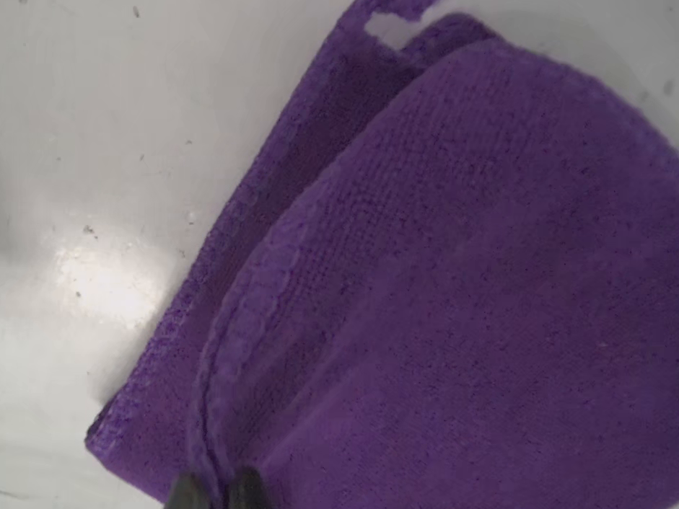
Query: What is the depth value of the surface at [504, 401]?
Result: About 148 millimetres from the camera.
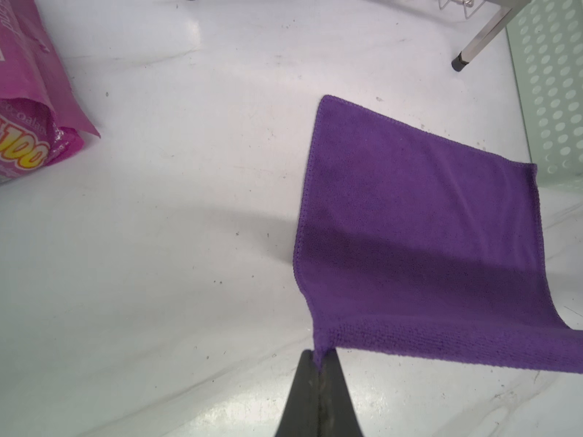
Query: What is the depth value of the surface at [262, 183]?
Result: About 206 millimetres from the camera.
